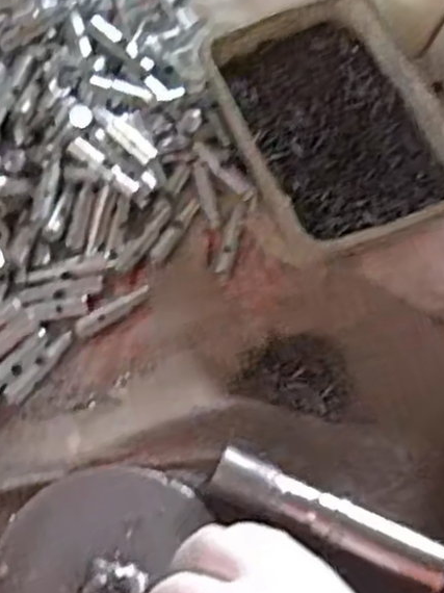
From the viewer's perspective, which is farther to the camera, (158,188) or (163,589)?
(158,188)

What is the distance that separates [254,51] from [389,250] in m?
0.16

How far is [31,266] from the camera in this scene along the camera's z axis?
464 millimetres

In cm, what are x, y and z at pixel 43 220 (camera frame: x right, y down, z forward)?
(-10.8, -4.6, 45.0)

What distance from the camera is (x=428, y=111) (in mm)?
502

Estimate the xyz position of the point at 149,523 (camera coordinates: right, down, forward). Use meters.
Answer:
(-0.039, 0.118, 0.405)

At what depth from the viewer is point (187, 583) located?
0.34 meters

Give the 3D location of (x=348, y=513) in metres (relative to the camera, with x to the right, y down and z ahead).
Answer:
(0.062, 0.110, 0.413)

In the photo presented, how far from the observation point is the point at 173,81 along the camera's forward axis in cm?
51.8

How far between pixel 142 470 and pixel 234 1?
34.8 centimetres

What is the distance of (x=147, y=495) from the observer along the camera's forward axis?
0.41 meters

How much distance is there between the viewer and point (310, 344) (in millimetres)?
471

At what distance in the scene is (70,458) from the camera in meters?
0.42

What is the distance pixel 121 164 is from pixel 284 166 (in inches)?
4.24

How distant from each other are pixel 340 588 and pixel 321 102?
0.31 meters

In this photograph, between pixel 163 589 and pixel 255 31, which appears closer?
pixel 163 589

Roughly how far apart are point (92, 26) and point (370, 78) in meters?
0.19

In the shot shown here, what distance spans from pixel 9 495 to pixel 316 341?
198mm

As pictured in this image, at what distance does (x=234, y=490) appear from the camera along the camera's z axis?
1.355 feet

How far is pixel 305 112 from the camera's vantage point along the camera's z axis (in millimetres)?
519
